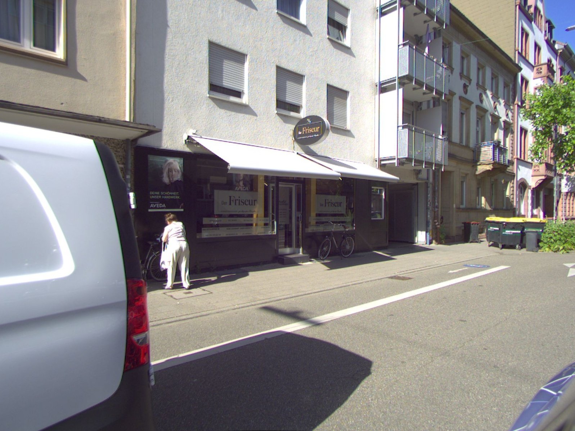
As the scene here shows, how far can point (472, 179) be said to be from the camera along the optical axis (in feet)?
65.4

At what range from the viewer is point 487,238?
65.5 feet

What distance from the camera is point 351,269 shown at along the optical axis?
9.75 meters

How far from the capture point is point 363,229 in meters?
13.1

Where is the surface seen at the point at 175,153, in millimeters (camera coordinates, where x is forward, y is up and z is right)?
(8034, 1377, -2572)

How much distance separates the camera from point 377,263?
10782mm

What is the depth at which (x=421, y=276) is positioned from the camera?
913 centimetres

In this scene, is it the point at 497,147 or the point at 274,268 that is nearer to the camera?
the point at 274,268

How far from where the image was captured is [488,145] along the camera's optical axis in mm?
19796

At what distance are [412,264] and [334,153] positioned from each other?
164 inches

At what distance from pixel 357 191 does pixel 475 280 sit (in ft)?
17.3

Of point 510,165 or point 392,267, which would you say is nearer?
point 392,267

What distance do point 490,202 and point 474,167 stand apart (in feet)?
9.78

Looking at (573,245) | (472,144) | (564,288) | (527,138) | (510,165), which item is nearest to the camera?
(564,288)

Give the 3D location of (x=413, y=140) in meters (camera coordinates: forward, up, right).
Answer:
(12.81, 2.55, 4.39)

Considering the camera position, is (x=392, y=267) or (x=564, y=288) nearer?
(x=564, y=288)

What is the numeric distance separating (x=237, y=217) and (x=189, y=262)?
245 centimetres

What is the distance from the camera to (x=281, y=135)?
34.0ft

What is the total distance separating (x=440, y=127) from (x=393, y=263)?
9.27 metres

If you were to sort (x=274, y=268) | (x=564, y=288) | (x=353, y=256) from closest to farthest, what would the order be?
(x=564, y=288)
(x=274, y=268)
(x=353, y=256)

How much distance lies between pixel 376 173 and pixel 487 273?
3.89 metres

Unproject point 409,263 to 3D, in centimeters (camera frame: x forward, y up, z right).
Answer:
(1102, -139, 366)

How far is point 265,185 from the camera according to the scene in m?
10.0
